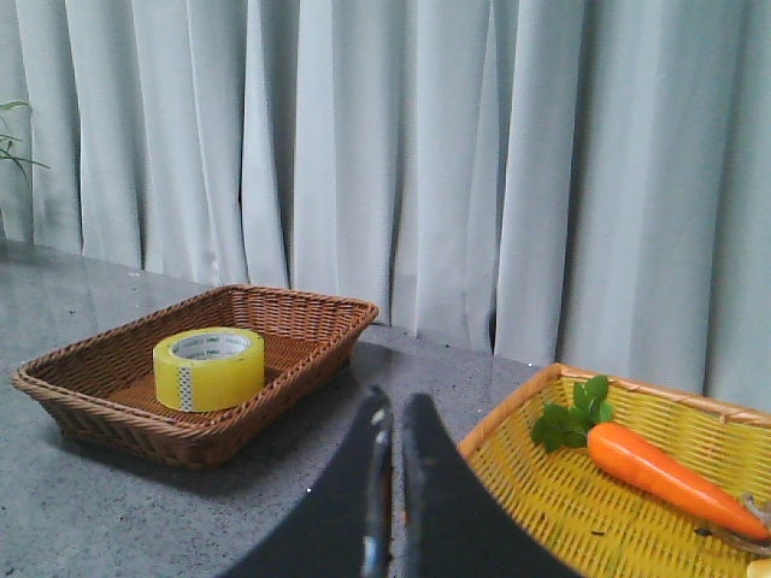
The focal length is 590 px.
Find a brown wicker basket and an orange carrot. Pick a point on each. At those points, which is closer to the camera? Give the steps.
Brown wicker basket: pixel (94, 384), depth: about 62.0 cm
Orange carrot: pixel (619, 450), depth: about 48.5 cm
Compare the depths: 48.5 < 62.0
Closer to the camera: orange carrot
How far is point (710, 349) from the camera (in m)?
0.67
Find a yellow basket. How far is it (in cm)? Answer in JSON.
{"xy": [604, 526], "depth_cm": 44.4}
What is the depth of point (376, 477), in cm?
8.2
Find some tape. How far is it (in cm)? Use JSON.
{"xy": [210, 367], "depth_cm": 57.7}
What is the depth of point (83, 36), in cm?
100.8
